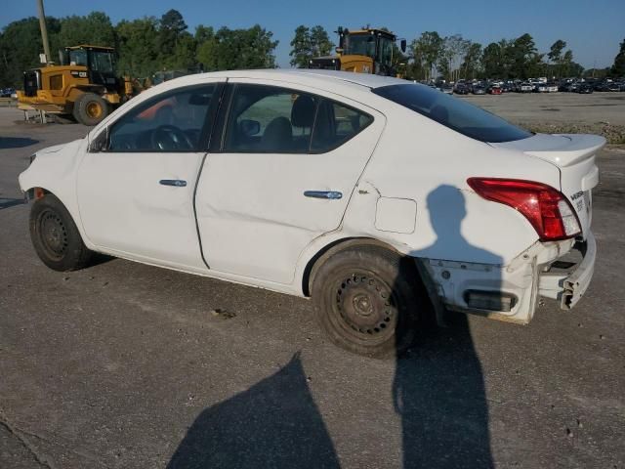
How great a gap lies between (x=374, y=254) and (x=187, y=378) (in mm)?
1296

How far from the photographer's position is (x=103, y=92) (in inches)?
853

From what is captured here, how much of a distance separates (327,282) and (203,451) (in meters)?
1.23

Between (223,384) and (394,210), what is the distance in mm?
1381

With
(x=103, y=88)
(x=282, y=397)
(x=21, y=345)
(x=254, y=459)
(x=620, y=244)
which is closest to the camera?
(x=254, y=459)

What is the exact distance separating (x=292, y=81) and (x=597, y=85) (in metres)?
82.7

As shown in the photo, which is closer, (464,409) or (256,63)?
(464,409)

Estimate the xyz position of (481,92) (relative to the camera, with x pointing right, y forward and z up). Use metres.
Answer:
(22.59, 72.62, 18.94)

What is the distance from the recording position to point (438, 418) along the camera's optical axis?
2777mm

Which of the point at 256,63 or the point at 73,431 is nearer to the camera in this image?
the point at 73,431

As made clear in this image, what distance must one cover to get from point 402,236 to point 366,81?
1.18 m

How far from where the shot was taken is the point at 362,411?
2.84m

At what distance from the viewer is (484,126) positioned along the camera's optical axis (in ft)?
11.4

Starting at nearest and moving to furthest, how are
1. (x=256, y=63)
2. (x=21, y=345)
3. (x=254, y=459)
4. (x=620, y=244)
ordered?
(x=254, y=459) → (x=21, y=345) → (x=620, y=244) → (x=256, y=63)

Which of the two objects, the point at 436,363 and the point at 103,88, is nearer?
the point at 436,363

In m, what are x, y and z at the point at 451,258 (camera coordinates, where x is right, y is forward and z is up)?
(0.75, 2.95, -0.13)

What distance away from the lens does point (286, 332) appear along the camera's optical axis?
12.2 feet

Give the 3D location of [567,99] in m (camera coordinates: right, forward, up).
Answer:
(22.72, 48.47, 12.04)

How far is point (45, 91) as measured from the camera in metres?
20.2

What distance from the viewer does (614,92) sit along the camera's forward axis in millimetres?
68125

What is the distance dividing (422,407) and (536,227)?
1.11 meters

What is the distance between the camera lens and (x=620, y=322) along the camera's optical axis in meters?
3.84

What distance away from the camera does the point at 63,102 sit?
67.5 ft
